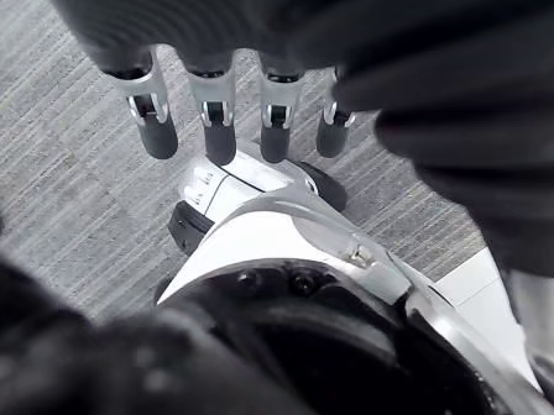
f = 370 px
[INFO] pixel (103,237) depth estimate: 64.4 cm
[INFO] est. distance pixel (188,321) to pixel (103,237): 61.9 cm
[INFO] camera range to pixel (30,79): 55.9 cm
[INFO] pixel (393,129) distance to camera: 7.3 cm
